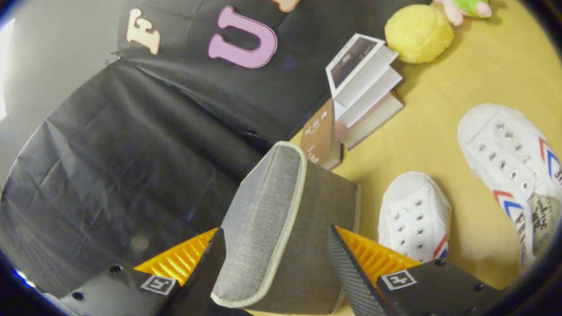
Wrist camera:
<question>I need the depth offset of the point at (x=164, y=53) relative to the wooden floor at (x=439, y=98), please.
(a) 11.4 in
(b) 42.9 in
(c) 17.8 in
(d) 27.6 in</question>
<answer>d</answer>
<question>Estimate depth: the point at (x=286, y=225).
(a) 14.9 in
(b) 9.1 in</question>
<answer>b</answer>
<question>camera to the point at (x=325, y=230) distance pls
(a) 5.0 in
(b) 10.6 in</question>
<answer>b</answer>
